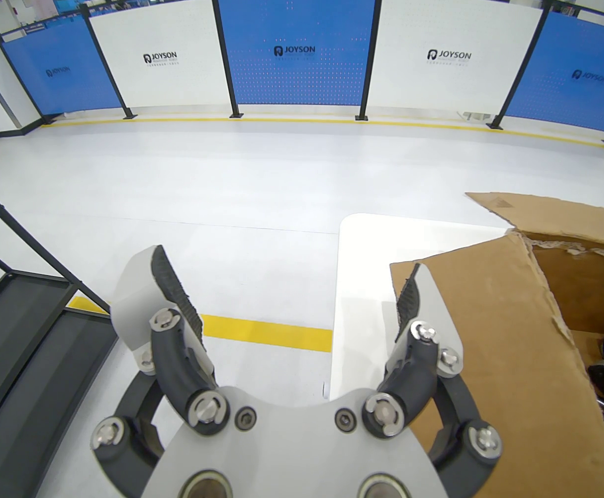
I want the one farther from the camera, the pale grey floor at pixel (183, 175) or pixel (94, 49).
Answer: pixel (94, 49)
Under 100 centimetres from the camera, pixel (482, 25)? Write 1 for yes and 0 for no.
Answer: 0
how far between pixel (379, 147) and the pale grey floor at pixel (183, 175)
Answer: about 176.1 centimetres
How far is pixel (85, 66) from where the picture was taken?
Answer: about 251.5 centimetres
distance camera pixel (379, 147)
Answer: about 224.1 centimetres
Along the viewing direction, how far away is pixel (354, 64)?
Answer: about 235.4 centimetres
